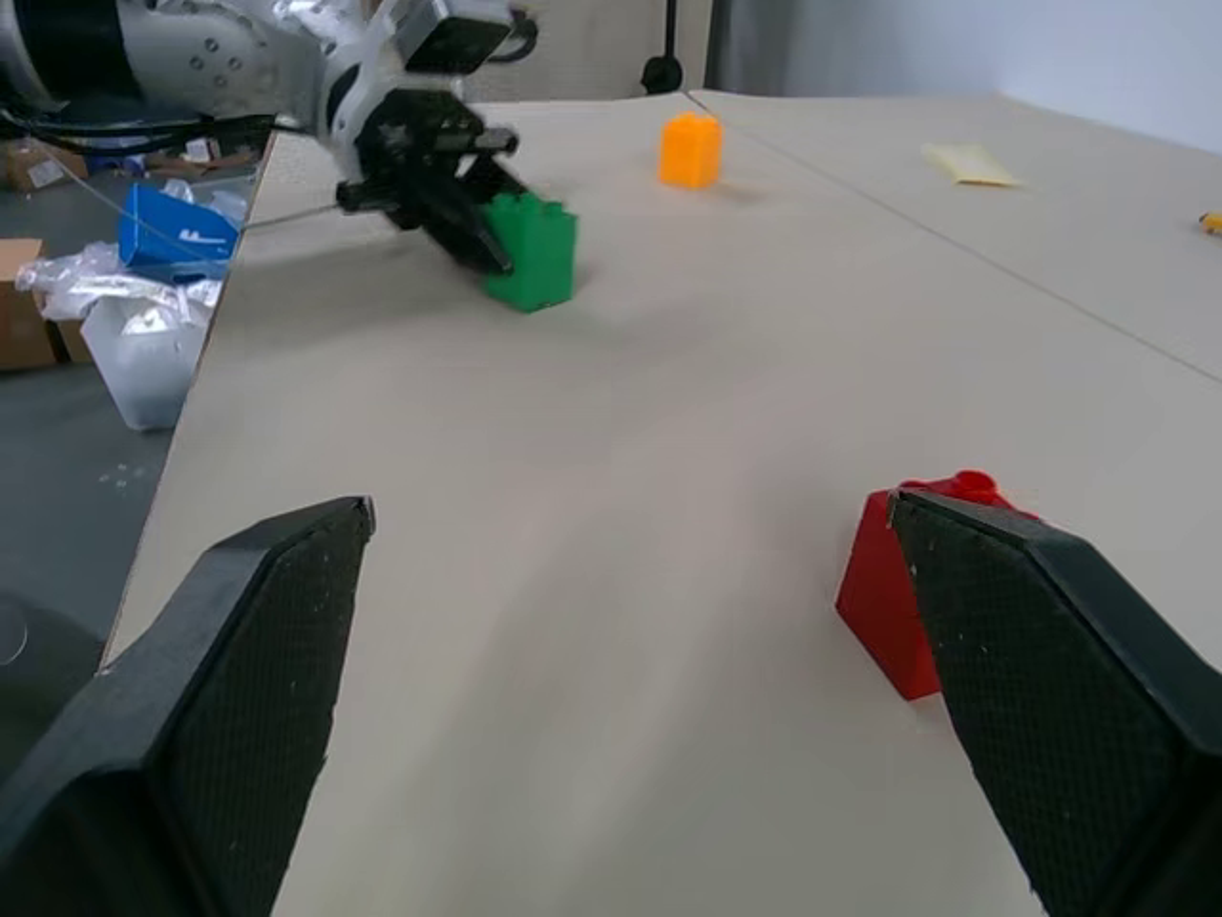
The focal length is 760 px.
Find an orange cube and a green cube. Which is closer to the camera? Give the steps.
Orange cube: at (694, 134), depth ~ 49.2 cm
Green cube: at (531, 228), depth ~ 31.4 cm
Depths: 31.4 < 49.2
Closer: green cube
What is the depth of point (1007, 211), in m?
0.492
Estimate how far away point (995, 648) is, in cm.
7.9
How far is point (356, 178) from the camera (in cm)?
35.2
